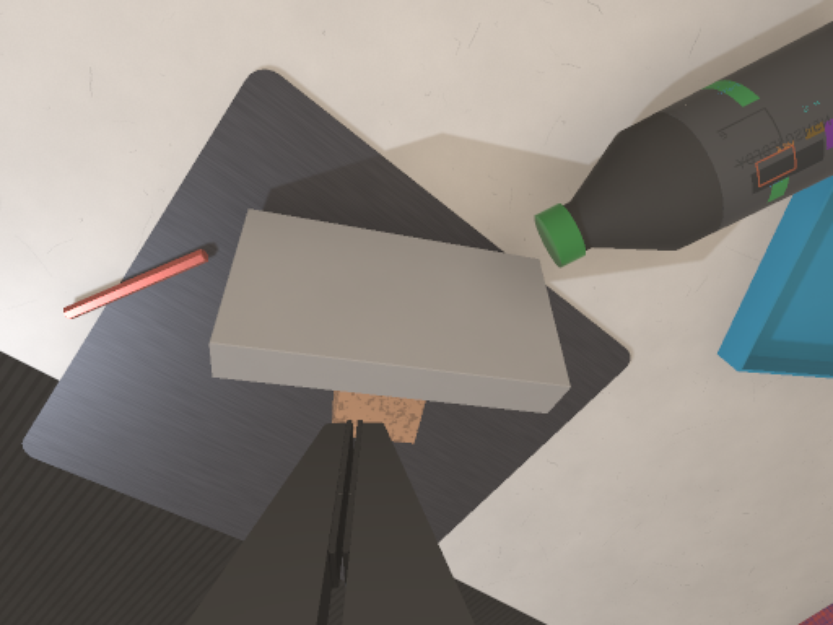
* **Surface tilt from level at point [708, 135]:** 44 degrees
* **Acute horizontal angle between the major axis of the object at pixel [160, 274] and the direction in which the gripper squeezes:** 22 degrees
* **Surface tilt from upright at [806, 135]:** 79 degrees
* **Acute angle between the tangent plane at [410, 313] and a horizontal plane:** 66 degrees
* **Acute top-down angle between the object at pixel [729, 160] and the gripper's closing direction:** 27 degrees
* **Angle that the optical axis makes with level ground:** 62 degrees
